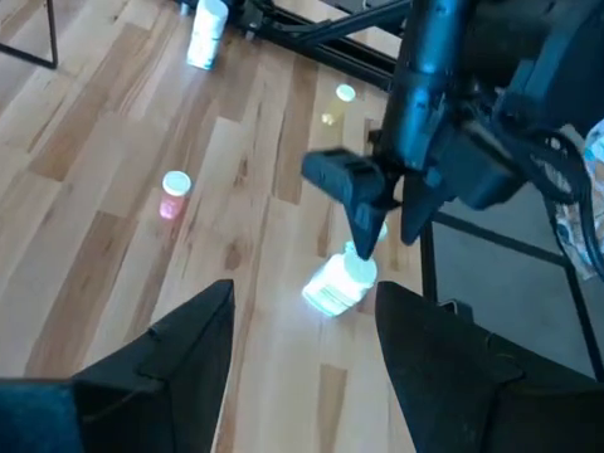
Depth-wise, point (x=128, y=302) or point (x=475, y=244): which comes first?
Point (x=128, y=302).
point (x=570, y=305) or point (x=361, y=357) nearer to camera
Point (x=361, y=357).
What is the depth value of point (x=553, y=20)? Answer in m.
0.24 m.
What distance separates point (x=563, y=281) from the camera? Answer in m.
1.88 m.
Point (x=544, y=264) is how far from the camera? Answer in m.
1.89 m.
